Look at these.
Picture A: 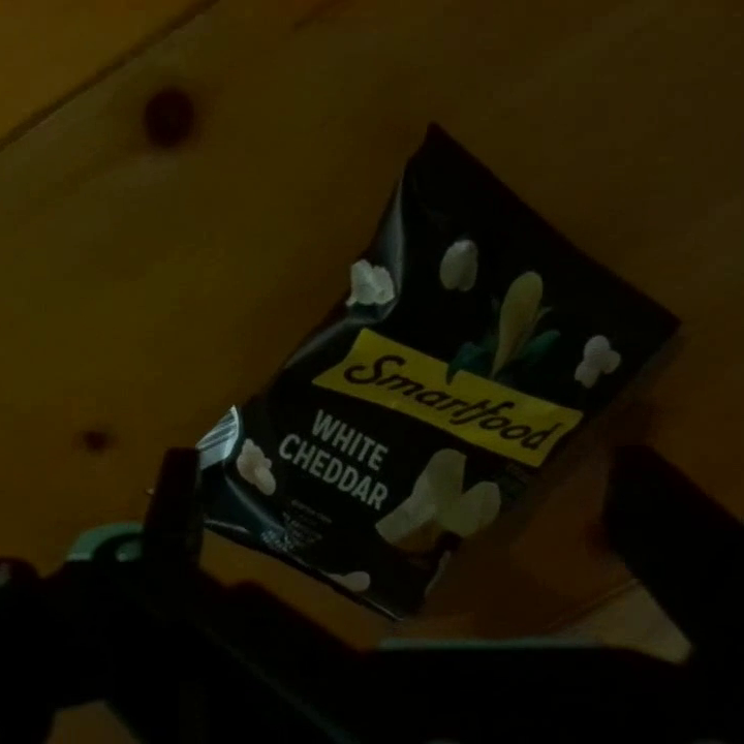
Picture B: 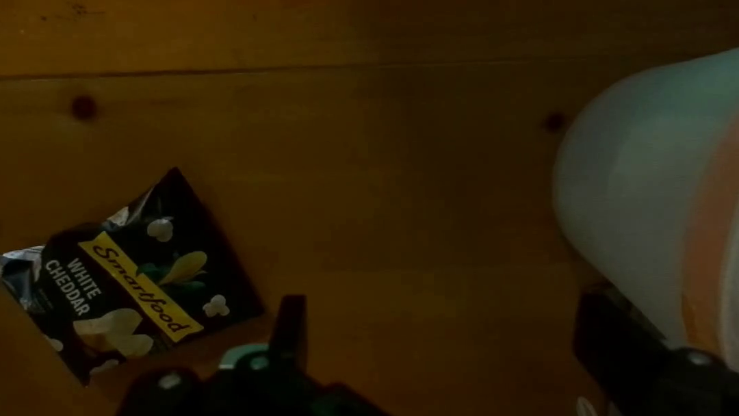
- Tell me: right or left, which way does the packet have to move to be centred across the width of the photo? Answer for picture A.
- Left
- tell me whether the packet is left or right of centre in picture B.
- Left
